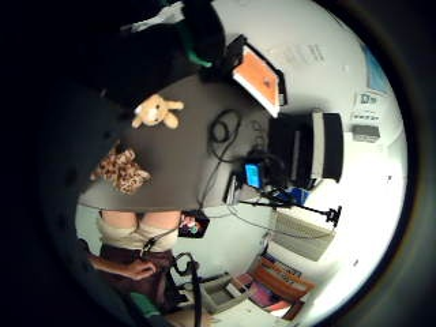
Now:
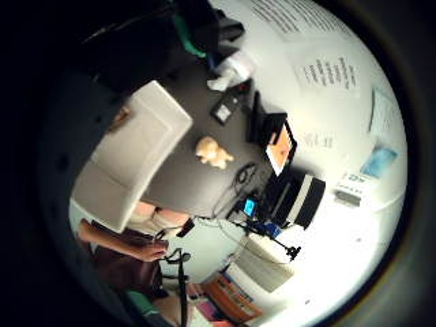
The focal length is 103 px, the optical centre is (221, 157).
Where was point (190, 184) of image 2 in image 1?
hidden
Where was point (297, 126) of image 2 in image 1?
[268, 45]
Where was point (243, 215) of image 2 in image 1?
[250, 190]
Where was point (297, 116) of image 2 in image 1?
[258, 31]
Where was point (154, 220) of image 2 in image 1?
[140, 230]
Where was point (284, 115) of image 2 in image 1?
[240, 36]
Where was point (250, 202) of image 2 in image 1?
[250, 167]
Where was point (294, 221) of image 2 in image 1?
[322, 175]
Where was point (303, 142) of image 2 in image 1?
[288, 66]
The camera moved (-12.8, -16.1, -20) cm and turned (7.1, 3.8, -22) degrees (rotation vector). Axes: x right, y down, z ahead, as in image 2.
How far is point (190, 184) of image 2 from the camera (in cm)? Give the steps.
In image 1: hidden, so can't triangulate
Depth ≈ 42.2 cm
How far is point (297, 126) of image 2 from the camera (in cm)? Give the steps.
In image 1: (268, 45)
Lens distortion: too large to triangulate
Depth ≈ 55.1 cm
